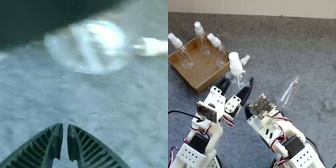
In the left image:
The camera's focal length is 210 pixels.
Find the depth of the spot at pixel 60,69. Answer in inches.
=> Looking through the camera, the spot at pixel 60,69 is about 9.7 in away.
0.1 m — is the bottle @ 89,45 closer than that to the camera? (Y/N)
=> N
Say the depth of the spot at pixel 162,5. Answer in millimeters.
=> From where the picture was taken, the spot at pixel 162,5 is about 337 mm away.
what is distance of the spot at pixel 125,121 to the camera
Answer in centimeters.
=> The spot at pixel 125,121 appears at a camera distance of 22.3 cm.
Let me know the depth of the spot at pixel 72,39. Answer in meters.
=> Seen from the camera, the spot at pixel 72,39 lies at a depth of 0.272 m.
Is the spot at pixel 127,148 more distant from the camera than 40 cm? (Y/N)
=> N
